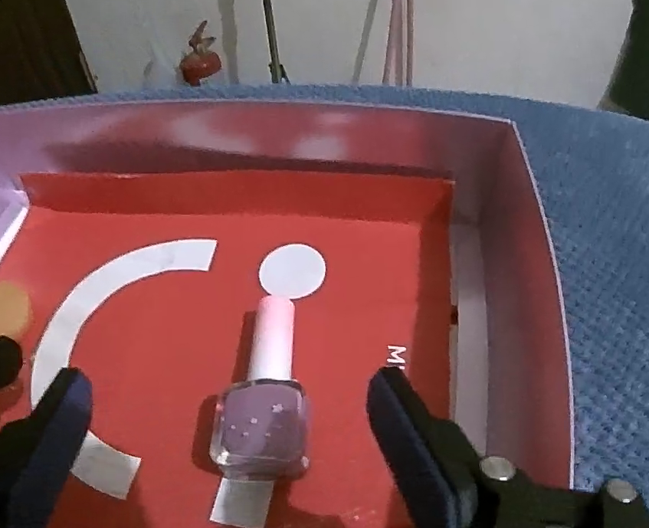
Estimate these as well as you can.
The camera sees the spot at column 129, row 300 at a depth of 9 inches.
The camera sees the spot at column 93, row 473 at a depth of 6 inches.
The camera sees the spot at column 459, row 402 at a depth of 7 inches.
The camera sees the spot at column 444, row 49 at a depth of 51 inches.
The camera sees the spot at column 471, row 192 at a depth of 9 inches.
